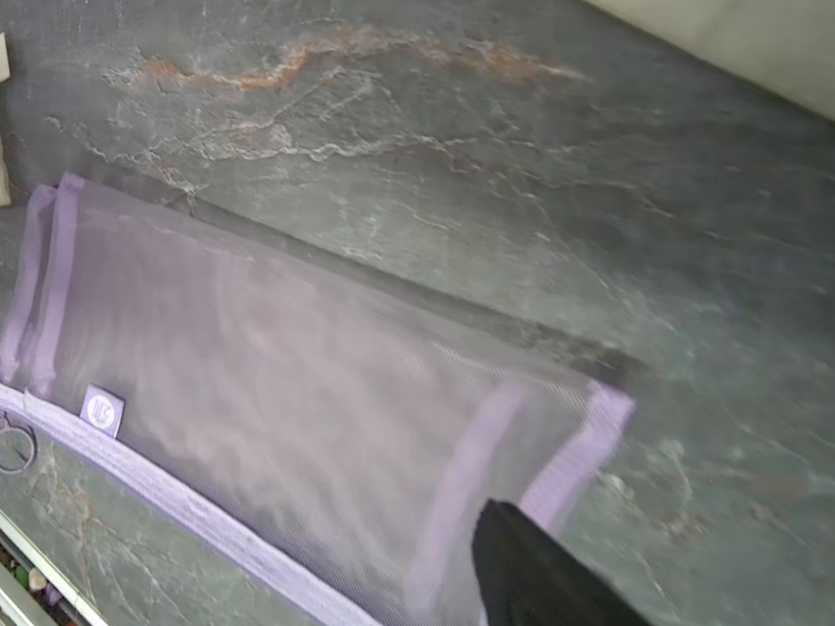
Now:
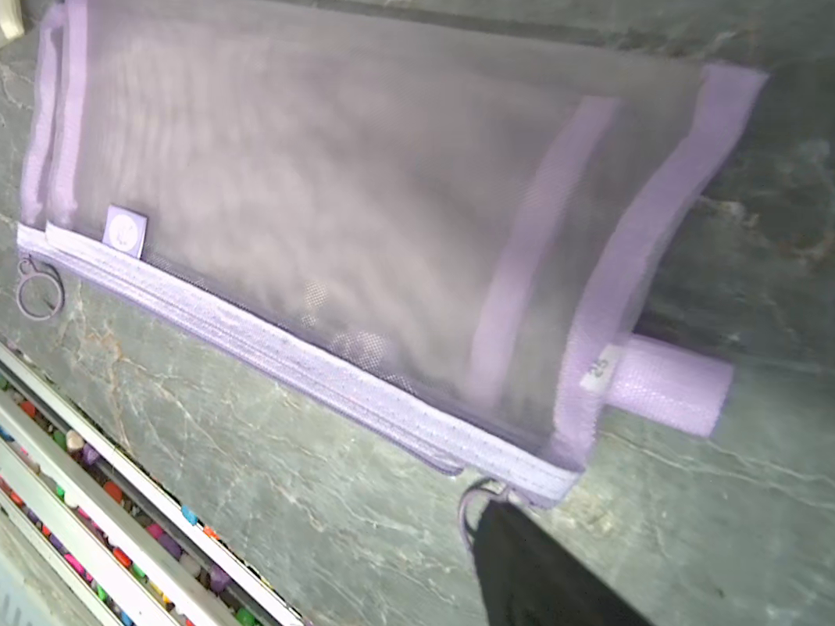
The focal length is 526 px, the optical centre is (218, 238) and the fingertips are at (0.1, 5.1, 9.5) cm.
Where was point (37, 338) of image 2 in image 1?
[6, 485]
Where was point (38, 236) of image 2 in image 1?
[15, 396]
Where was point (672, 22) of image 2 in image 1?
[571, 325]
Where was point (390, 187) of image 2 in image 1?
[346, 418]
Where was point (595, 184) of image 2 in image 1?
[514, 445]
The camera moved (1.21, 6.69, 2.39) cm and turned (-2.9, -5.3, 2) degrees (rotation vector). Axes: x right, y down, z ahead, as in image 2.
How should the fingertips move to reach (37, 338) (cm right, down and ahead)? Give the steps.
Match in image 1: (6, 485)
Lens distortion: small, but non-square pixels can throw off triangulation
Estimated depth: about 28.8 cm
Right of the camera: about -9.9 cm
Down from the camera: about 5.1 cm
Offset = (right, down, depth) - fingertips = (-9.9, 5.1, 28.8) - (0.1, 5.1, 9.5) = (-10.0, 0.0, 19.3) cm
Between the fingers? no
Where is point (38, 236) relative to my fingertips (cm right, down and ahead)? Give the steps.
Match in image 1: (15, 396)
Lens distortion: small, but non-square pixels can throw off triangulation
Estimated depth: about 26.5 cm
Right of the camera = (x - centre x) * depth / focal length = (38 - 218) * 26.5 / 526 = -9.1 cm
Down from the camera = (y - centre y) * depth / focal length = (236 - 238) * 26.5 / 526 = -0.1 cm
Offset = (right, down, depth) - fingertips = (-9.1, -0.1, 26.5) - (0.1, 5.1, 9.5) = (-9.2, -5.2, 17.0) cm
Between the fingers? no
